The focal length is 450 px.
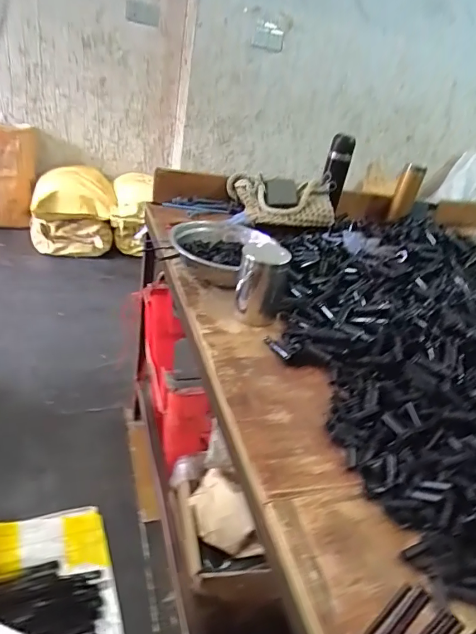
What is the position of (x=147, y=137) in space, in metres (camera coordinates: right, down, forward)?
(-0.509, -1.017, 2.524)

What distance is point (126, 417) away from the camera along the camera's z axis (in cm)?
145.0

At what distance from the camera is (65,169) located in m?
2.350

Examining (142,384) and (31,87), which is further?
(31,87)

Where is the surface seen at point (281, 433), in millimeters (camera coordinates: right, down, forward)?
(54, 143, 546)

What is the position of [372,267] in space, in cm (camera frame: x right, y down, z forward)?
(26.9, -9.9, 89.2)

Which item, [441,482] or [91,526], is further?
[91,526]

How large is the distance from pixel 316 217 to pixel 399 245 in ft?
0.677

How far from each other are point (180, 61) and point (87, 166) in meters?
0.749

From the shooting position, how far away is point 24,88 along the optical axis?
2.310 meters

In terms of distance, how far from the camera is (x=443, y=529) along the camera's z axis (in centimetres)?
44.0

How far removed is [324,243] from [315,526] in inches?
26.81

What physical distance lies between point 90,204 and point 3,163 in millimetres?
510

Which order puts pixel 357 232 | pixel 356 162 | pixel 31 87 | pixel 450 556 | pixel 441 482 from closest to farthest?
pixel 450 556 < pixel 441 482 < pixel 357 232 < pixel 31 87 < pixel 356 162

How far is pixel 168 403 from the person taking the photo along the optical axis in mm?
962

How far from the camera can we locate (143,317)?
1177 mm

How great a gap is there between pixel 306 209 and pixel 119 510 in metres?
0.988

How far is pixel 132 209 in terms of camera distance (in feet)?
7.276

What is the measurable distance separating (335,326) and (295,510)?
1.085 feet

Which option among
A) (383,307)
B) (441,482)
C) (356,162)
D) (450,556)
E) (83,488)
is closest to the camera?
(450,556)

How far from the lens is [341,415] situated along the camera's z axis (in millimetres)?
567

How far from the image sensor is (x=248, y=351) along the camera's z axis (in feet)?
2.222

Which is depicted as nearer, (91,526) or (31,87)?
(91,526)
